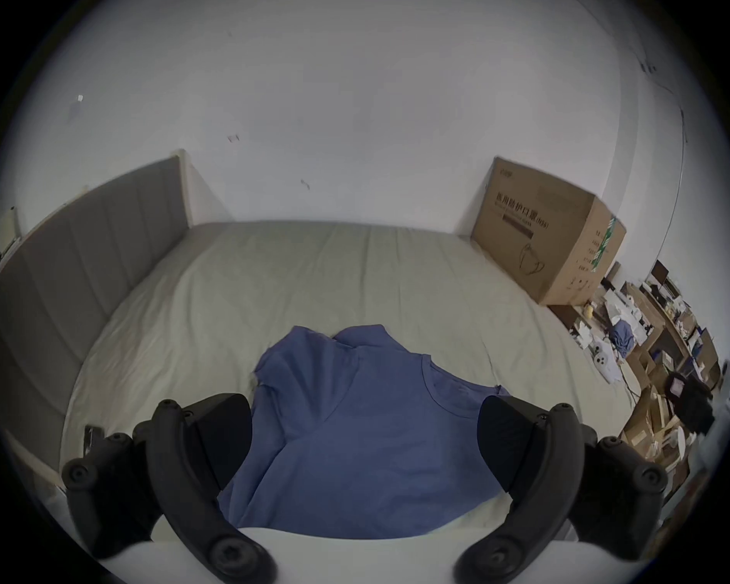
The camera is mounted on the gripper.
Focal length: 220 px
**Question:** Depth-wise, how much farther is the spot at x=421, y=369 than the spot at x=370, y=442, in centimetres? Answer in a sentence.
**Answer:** The distance from the camera to the spot at x=421, y=369 exceeds that to the spot at x=370, y=442 by 12.3 cm.

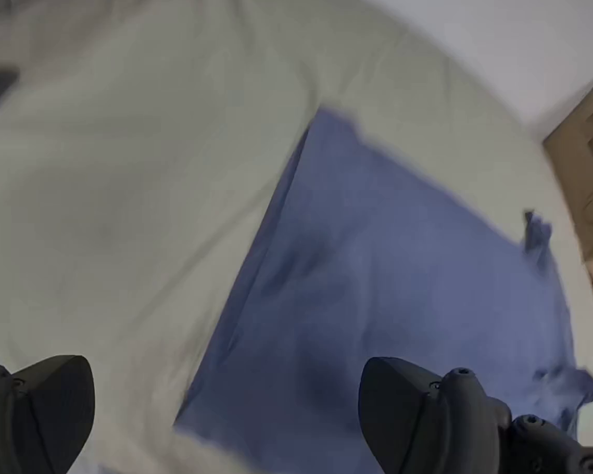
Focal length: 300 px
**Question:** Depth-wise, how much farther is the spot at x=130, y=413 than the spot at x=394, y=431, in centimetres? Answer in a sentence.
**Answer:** The distance from the camera to the spot at x=130, y=413 exceeds that to the spot at x=394, y=431 by 6.3 cm.

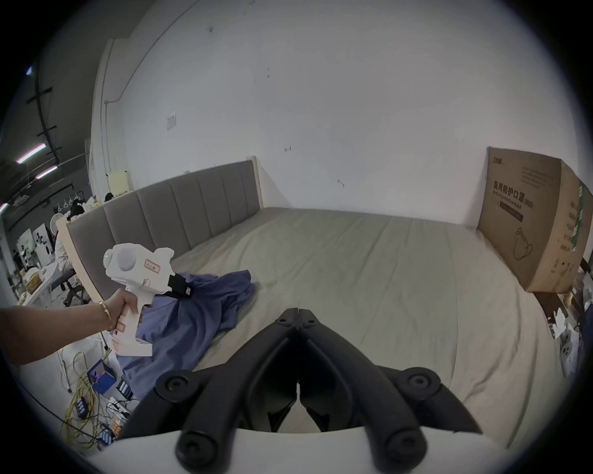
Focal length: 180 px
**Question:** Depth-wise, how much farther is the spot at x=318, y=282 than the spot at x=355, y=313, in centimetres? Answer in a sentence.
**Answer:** The distance from the camera to the spot at x=318, y=282 exceeds that to the spot at x=355, y=313 by 11.7 cm.

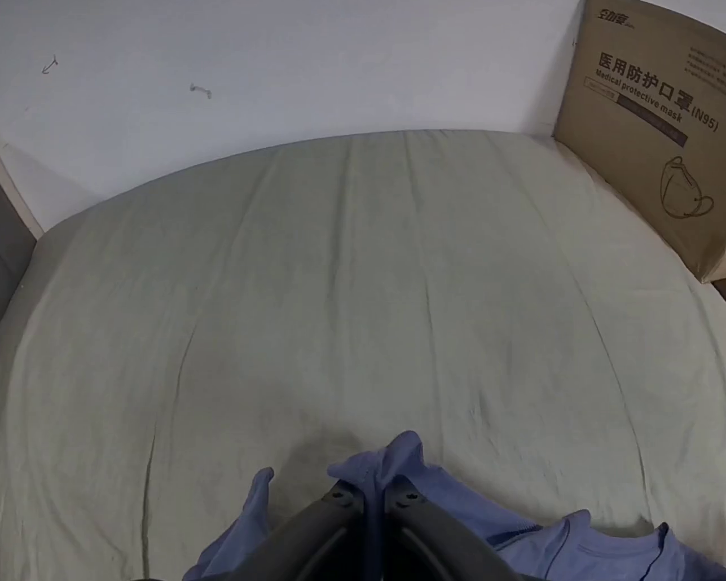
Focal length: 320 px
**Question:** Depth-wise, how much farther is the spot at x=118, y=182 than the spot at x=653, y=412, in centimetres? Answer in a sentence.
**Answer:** The distance from the camera to the spot at x=118, y=182 exceeds that to the spot at x=653, y=412 by 39.3 cm.

